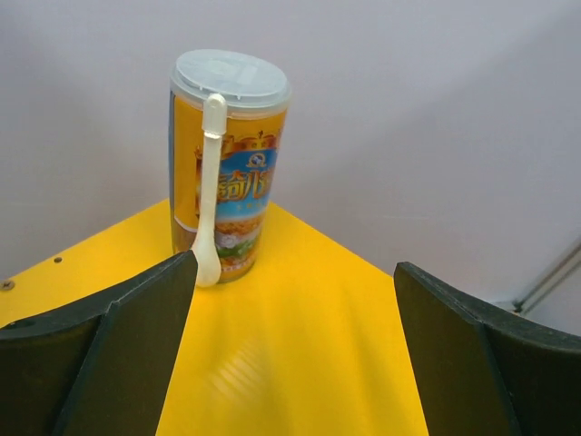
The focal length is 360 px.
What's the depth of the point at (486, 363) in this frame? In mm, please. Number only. 76
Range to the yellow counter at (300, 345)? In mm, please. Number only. 237
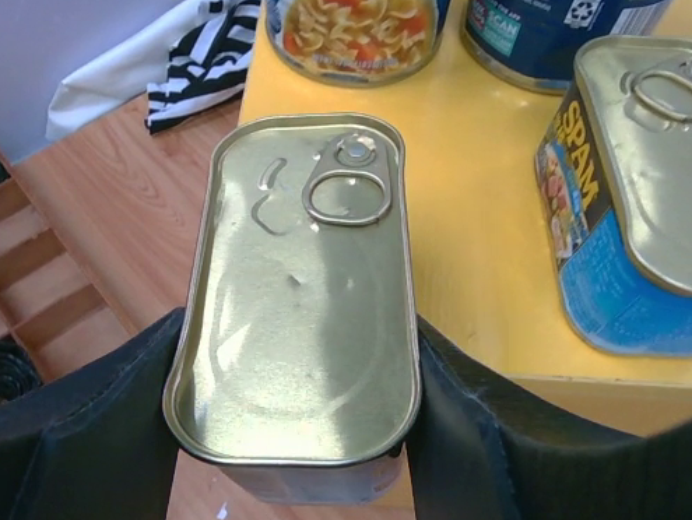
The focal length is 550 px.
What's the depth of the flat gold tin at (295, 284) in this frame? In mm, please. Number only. 128
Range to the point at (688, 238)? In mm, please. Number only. 150
